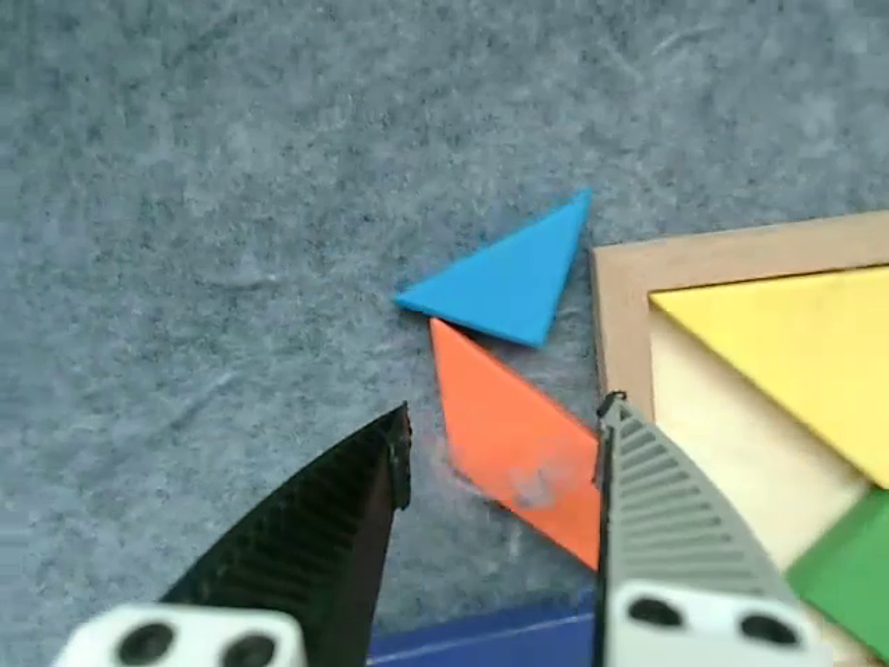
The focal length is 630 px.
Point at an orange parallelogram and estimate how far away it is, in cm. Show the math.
Location: (521, 452)
Edge pixels: (479, 489), (547, 398)
Size in the image = √((547 - 479)² + (489 - 398)²) = 114 px
Real size ≈ 2.6 cm
Depth = focal length · real size / size in the image = 630 · 2.6 / 114 = 14.4 cm
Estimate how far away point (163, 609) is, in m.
0.075
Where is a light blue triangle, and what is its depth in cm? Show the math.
Location: (507, 278)
Edge pixels: (491, 243), (545, 339)
Size in the image = √((545 - 491)² + (339 - 243)²) = 110 px
Real size ≈ 2.3 cm
Depth = focal length · real size / size in the image = 630 · 2.3 / 110 = 13.2 cm
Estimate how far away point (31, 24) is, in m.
0.136
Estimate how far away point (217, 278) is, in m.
0.144
